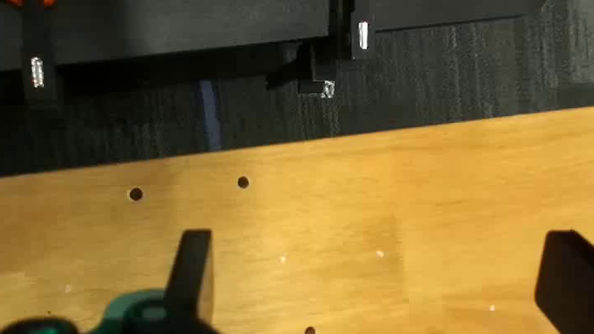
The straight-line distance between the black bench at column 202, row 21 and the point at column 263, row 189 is fourteen centimetres.
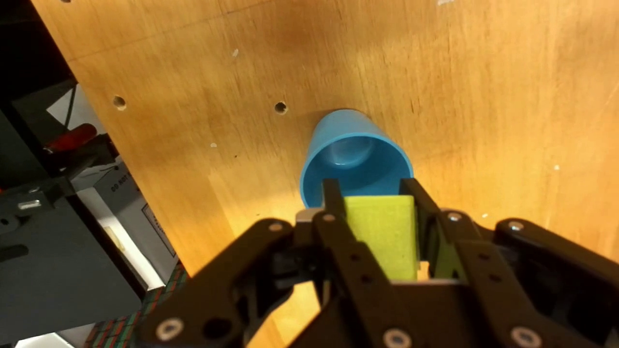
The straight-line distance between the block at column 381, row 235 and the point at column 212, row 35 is twenty-three centimetres.
